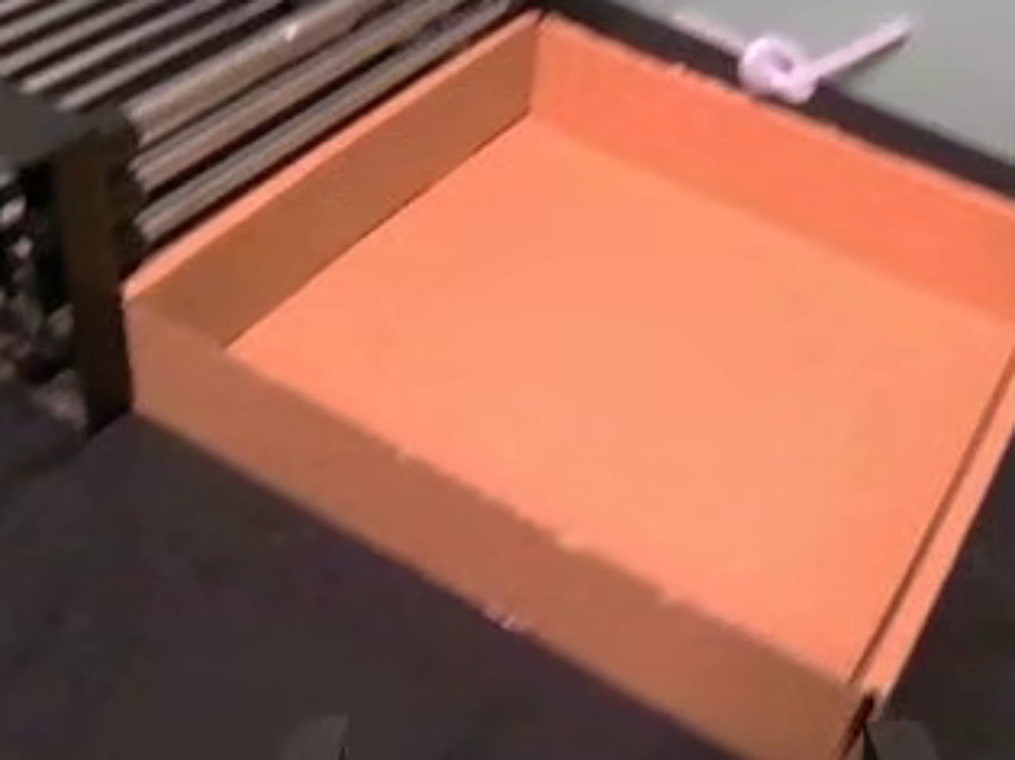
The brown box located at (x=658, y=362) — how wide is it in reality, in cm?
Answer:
20.0 cm.
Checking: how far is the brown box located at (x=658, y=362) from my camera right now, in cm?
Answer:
36.8 cm.
